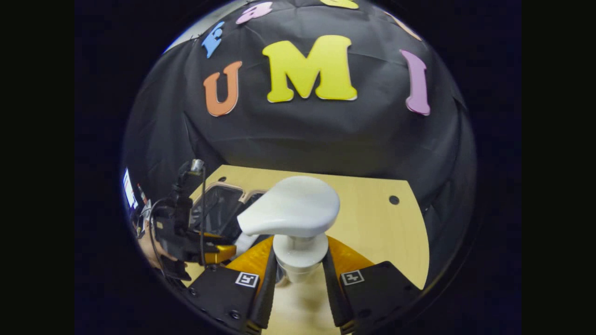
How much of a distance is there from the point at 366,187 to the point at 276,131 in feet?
1.485

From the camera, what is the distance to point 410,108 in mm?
402

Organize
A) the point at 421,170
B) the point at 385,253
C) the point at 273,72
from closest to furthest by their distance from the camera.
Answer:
the point at 385,253
the point at 273,72
the point at 421,170

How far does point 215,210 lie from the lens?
1.578 feet

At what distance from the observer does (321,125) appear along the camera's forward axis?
1.814 feet

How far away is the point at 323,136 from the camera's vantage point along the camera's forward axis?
0.583 m

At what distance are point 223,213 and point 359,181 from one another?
0.541 meters

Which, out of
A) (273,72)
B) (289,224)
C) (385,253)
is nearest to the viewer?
(289,224)

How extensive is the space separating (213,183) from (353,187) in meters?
0.598

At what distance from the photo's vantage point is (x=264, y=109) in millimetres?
550

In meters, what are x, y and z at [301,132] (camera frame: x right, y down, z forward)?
(0.021, -0.223, 0.588)

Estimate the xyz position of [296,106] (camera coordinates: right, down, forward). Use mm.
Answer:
(0, -321, 517)

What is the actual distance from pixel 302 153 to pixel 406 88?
553mm

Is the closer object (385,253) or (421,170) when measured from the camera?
(385,253)

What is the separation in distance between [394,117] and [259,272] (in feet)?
2.167

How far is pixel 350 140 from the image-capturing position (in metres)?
0.573

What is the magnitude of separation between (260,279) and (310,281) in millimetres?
314

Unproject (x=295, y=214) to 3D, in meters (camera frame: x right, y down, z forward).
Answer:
(0.000, 0.017, 0.068)

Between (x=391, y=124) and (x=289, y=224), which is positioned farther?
(x=391, y=124)

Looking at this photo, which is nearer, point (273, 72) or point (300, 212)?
point (300, 212)

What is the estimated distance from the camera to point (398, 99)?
1.321 ft

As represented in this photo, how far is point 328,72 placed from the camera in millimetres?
408

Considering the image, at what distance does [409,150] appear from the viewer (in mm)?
535
